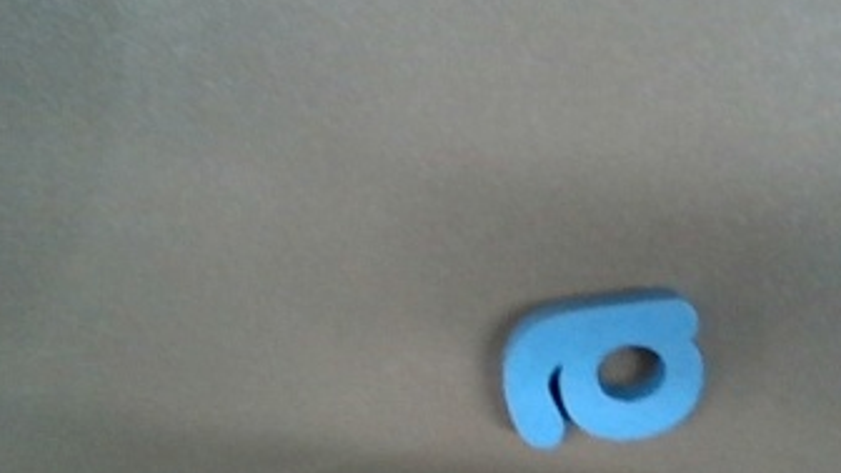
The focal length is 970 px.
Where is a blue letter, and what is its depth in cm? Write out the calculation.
Position in the image: (556, 351)
Opposite edges: (503, 381), (701, 357)
Apparent size = √((701 − 503)² + (381 − 357)²) = 199 px
Real size ≈ 3.3 cm
Distance = focal length × real size / apparent size = 970 × 3.3 / 199 = 16.1 cm
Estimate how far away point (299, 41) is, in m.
0.15
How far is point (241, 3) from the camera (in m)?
0.15
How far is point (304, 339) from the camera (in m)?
0.17
